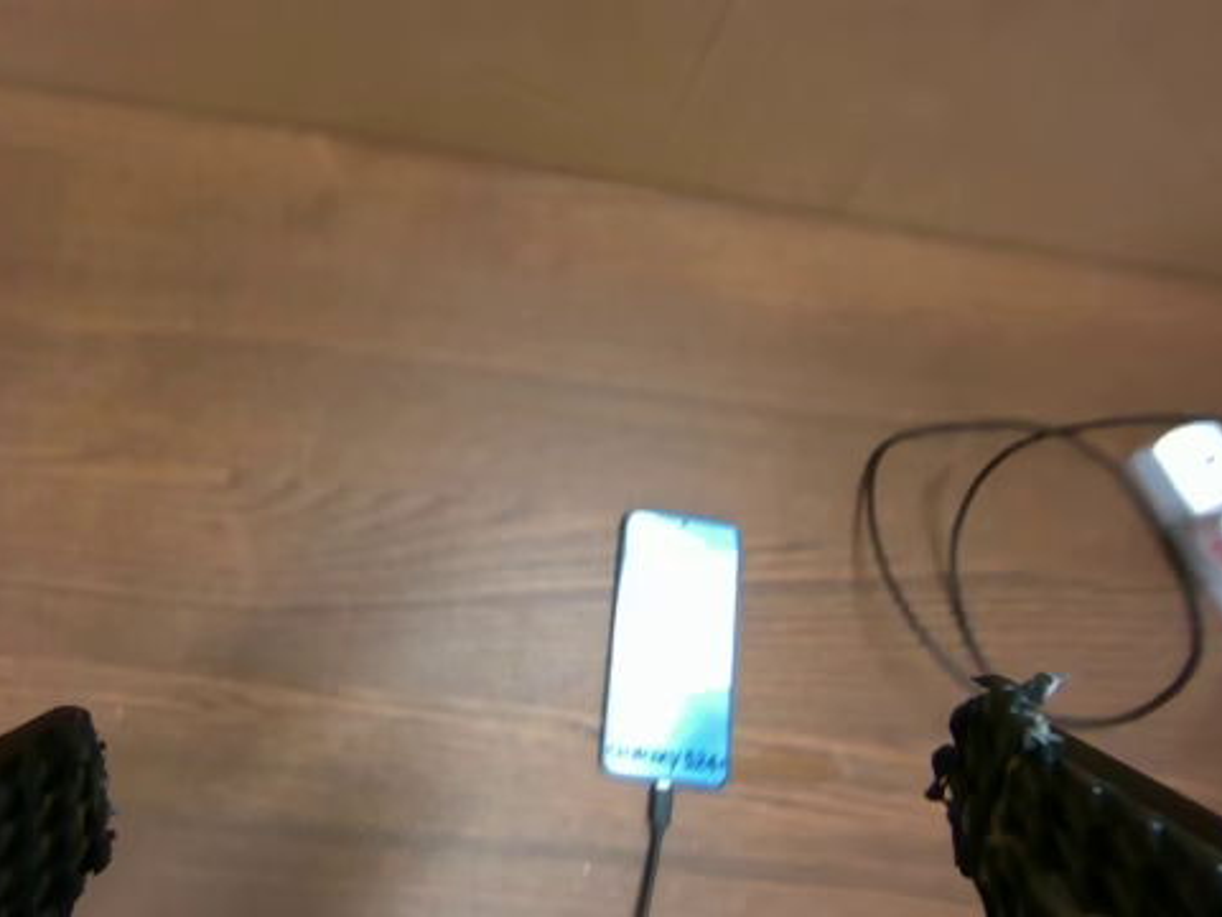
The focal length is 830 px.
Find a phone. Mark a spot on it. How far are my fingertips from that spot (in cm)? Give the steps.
Where the fingertips would meet: pixel (495, 753), depth ≈ 9.5 cm
Phone: pixel (673, 635), depth ≈ 50.2 cm
Forward = object depth − fingertip depth = 50.2 − 9.5 = 40.7 cm
Right of the fingertips ≈ 10.4 cm
Down from the fingertips ≈ 7.2 cm
Total distance = √(forward² + right² + down²) = √(40.7² + 10.4² + 7.2²) = 42.6 cm
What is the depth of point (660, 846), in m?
0.471
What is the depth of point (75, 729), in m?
0.086
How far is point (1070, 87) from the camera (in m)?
0.495
